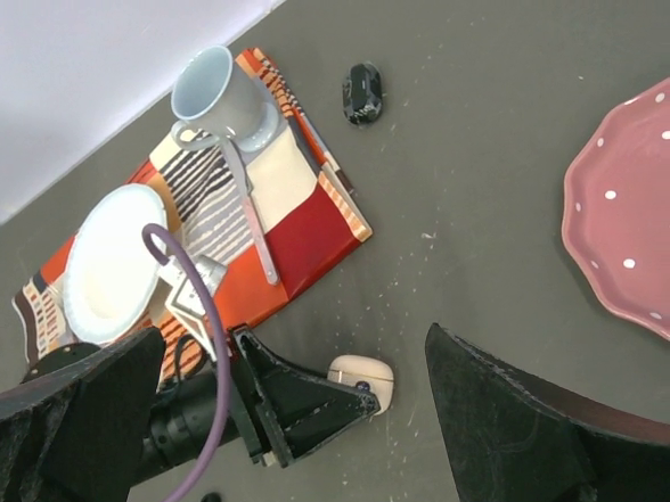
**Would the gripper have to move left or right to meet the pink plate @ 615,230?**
right

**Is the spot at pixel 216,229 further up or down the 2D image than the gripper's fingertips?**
up

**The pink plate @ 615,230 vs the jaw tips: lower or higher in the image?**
higher

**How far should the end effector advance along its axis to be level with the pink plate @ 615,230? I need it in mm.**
139 millimetres

